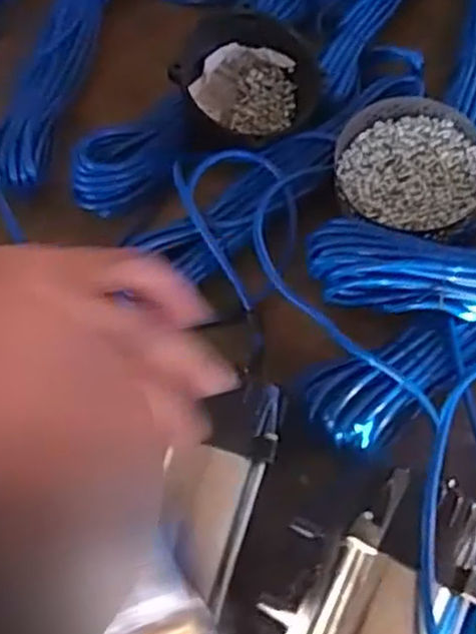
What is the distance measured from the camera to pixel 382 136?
0.675m

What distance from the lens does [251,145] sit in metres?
0.670

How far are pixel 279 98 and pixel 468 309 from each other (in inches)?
11.86

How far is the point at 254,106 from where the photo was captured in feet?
2.412

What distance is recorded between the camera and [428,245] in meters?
0.591

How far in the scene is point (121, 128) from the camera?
2.406ft

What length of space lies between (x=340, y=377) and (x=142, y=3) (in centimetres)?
53.6

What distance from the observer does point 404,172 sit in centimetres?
66.3

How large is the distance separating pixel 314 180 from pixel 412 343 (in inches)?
7.37

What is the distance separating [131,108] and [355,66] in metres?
0.229

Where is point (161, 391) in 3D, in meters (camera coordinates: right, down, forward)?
(-0.028, 0.028, 0.299)

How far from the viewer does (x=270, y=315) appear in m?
0.634

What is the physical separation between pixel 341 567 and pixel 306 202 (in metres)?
0.334

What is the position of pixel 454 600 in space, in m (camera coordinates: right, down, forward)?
(0.135, 0.175, 0.468)

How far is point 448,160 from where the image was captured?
2.152ft

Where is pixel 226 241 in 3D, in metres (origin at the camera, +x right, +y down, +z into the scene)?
(-0.008, -0.067, 0.665)

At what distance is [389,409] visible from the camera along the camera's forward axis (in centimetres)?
56.0
